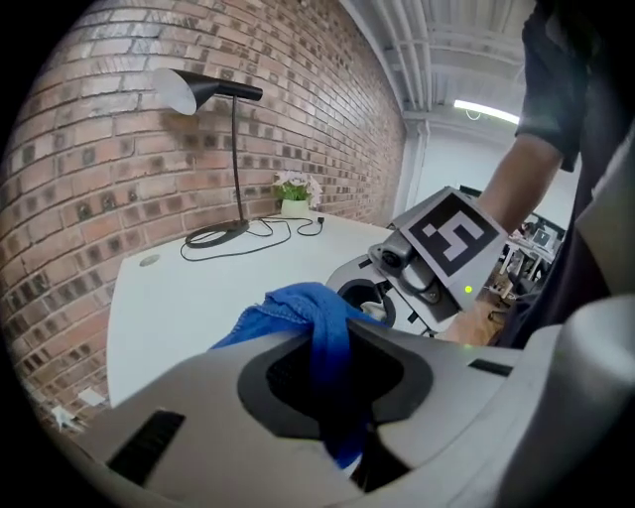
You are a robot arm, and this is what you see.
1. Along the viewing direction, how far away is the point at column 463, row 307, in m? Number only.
0.075
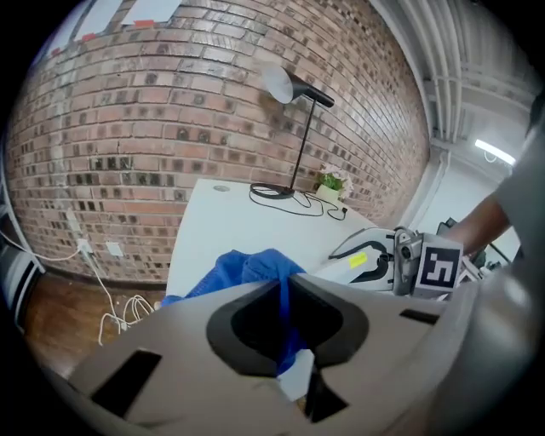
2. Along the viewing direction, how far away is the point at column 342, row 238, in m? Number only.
0.367
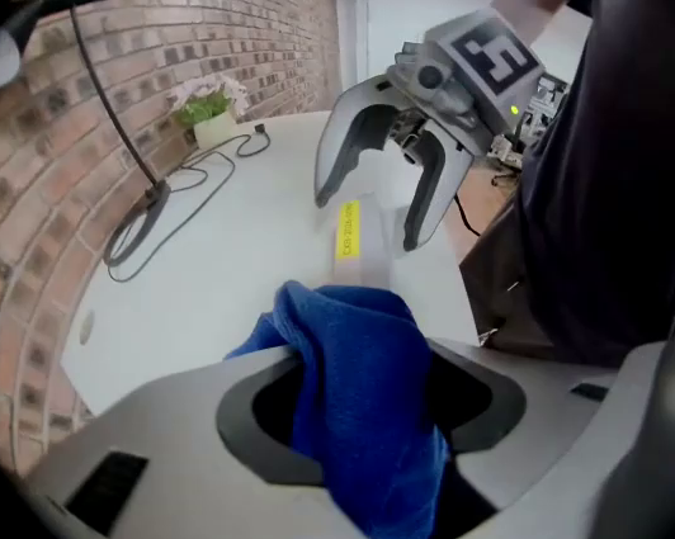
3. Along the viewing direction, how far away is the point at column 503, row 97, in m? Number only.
0.065
